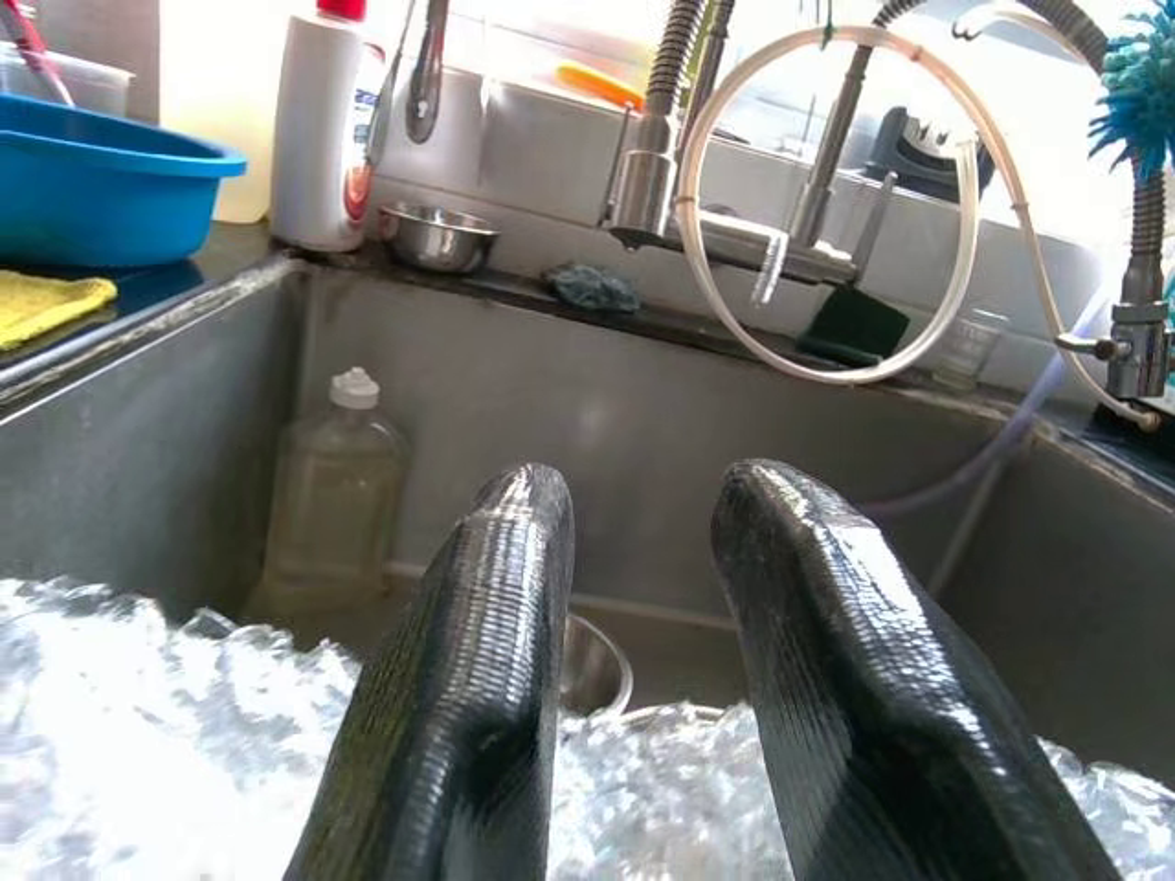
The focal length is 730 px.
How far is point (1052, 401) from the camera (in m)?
0.555
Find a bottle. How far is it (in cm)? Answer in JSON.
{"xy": [329, 503], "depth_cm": 47.7}
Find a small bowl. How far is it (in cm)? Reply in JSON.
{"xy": [437, 237], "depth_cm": 48.6}
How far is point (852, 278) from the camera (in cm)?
52.6
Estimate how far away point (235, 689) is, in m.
0.114
